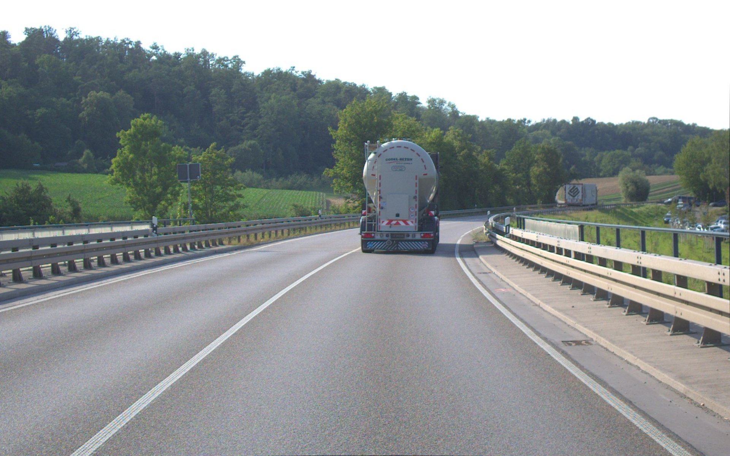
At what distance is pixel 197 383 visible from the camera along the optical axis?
37.6 ft

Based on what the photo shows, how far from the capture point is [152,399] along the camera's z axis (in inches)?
411

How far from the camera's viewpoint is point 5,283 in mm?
23227

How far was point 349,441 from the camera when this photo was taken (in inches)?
336

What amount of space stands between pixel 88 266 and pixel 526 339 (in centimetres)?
1520

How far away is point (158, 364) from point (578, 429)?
498 cm

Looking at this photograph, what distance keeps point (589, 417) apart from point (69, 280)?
1704cm

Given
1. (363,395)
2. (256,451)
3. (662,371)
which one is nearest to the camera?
(256,451)

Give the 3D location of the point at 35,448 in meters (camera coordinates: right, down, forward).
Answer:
(-2.08, 1.43, 8.30)

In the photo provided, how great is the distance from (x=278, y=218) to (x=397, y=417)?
49.5m

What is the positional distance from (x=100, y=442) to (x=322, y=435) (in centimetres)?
151

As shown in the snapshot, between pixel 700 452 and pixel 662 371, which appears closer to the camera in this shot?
pixel 700 452

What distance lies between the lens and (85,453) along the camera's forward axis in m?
8.19

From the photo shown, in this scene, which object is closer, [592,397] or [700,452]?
[700,452]

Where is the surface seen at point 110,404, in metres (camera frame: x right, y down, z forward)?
(-1.99, 1.41, 10.24)

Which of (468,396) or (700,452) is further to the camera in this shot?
(468,396)

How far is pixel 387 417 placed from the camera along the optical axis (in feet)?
31.6

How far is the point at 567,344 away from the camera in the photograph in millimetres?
15045

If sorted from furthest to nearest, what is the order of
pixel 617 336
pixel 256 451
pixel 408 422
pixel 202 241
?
pixel 202 241 > pixel 617 336 > pixel 408 422 > pixel 256 451

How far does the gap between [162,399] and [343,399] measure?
1.46m

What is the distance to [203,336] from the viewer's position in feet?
51.0

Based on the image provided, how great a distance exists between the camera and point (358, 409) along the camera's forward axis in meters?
10.0

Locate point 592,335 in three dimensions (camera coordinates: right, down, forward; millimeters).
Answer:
(2807, 1366, 15932)
